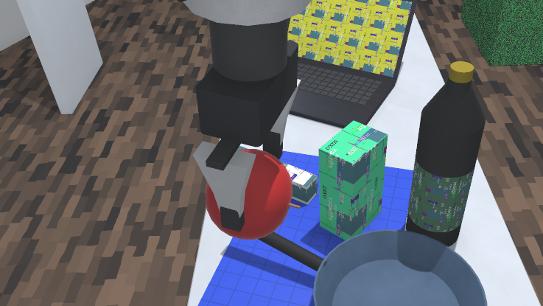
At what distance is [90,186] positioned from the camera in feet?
7.08

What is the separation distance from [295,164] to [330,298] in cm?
32.9

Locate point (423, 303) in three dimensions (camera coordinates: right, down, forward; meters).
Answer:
(0.223, 0.221, 0.743)

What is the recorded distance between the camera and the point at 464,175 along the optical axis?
0.73 meters

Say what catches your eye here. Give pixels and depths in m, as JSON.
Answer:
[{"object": "bottle", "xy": [446, 157], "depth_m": 0.710}, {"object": "box", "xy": [351, 179], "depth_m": 0.763}, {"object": "pan", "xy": [393, 290], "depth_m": 0.764}, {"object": "laptop", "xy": [348, 52], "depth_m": 1.269}]

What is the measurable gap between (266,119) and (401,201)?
2.034ft

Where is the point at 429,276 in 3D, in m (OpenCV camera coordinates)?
(0.243, 0.190, 0.780)

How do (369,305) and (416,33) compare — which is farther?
(416,33)

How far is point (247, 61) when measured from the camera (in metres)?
0.34

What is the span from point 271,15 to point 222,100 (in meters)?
0.07

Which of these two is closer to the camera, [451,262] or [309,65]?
[451,262]

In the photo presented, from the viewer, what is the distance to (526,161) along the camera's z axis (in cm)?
209.0

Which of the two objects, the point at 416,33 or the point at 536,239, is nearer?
the point at 416,33

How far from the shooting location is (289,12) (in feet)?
1.01

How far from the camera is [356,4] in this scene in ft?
4.11

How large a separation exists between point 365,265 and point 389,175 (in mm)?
228

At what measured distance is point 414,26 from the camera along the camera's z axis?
147.4 cm

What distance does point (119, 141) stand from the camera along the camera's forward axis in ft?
7.88
